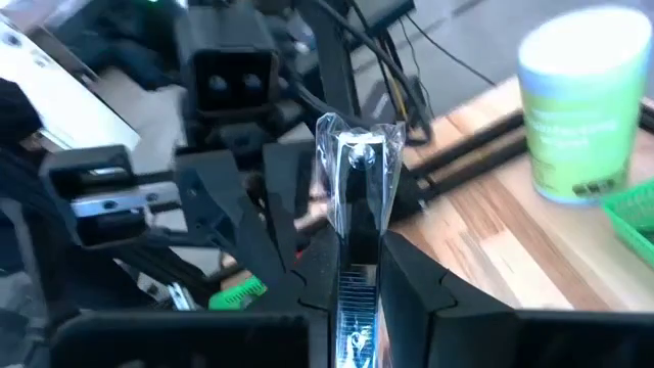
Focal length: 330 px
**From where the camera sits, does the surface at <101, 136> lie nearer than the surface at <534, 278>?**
no

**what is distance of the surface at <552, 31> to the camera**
35.0 cm

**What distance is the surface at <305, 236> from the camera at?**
58.4 cm

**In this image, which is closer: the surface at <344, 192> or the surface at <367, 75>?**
the surface at <344, 192>

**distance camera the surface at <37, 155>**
40.9 cm

